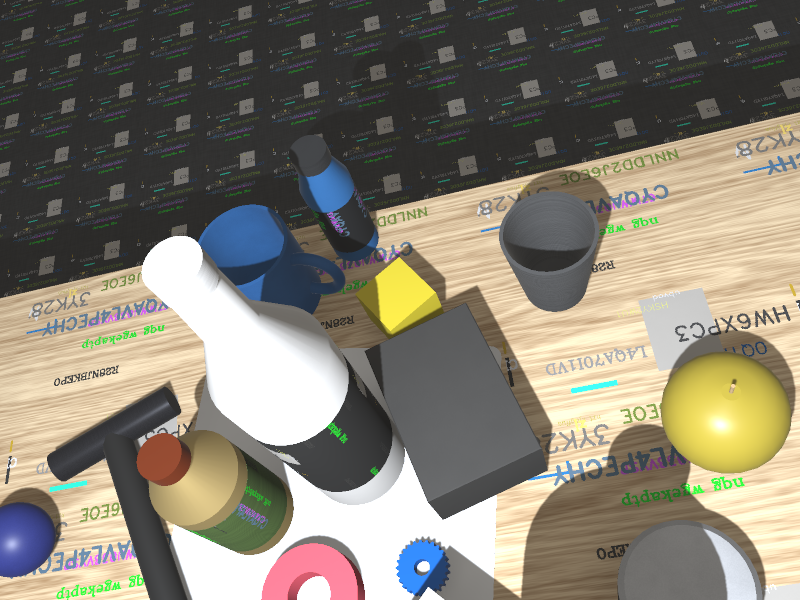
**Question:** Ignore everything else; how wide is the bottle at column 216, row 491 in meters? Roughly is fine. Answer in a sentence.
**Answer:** From the image, the width of the bottle at column 216, row 491 is estimated at 0.06 m.

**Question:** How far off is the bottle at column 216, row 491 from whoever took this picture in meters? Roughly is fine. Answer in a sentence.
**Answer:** In camera coordinates, the bottle at column 216, row 491 has a depth of 0.51 m.

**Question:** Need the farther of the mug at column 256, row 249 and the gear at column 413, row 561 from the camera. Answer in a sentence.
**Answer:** Seen from the camera, of the mug at column 256, row 249 and the gear at column 413, row 561 the further one is the mug.

